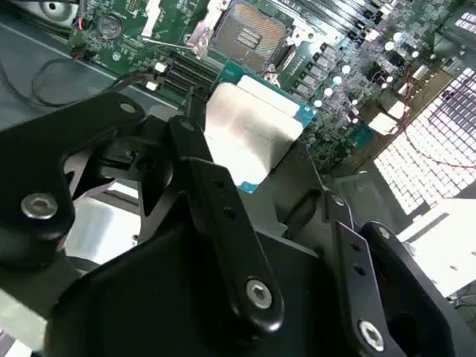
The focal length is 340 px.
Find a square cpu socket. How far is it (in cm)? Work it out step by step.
Location: (248, 36)
Edges: (222, 22), (274, 50)
Size in pixels = sqrt((274 - 222)**2 + (50 - 22)**2) = 59 px
Real size ~ 5.4 cm
Depth = focal length * real size / size in pixels = 340 * 5.4 / 59 = 31.1 cm
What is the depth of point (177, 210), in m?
0.091
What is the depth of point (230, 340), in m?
0.060
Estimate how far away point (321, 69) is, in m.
0.312
